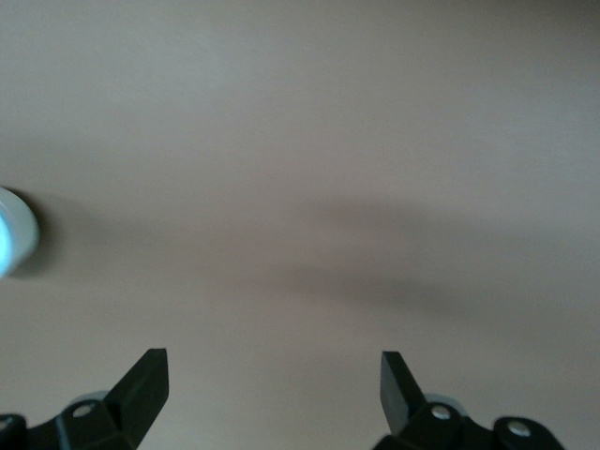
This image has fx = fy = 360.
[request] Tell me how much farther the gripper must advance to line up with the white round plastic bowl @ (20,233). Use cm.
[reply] 26.5
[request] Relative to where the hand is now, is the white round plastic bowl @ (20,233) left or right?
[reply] left
